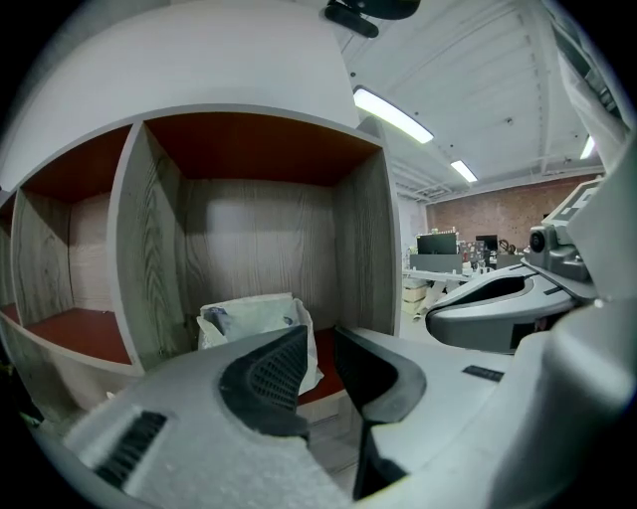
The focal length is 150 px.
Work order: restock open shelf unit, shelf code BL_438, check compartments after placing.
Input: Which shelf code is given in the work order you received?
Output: BL_438
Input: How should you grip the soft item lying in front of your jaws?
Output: Gently, without squeezing hard
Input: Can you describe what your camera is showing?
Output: A gripper with dark fingertips reaches toward a white package in a wood-grain shelf with reddish surfaces, with an office area and another robotic-looking device to the right.
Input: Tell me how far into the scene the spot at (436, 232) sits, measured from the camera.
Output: The spot at (436, 232) has a depth from the camera of 184.1 cm.
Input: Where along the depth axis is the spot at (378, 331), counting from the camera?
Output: Seen from the camera, the spot at (378, 331) lies at a depth of 17.2 cm.
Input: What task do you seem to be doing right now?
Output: I seem to be picking up or placing a soft white package at a shelf compartment.
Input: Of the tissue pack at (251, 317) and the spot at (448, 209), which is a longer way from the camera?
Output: Of the tissue pack at (251, 317) and the spot at (448, 209), the one farther from the camera is the spot at (448, 209).
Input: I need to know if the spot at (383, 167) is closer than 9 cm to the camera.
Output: no
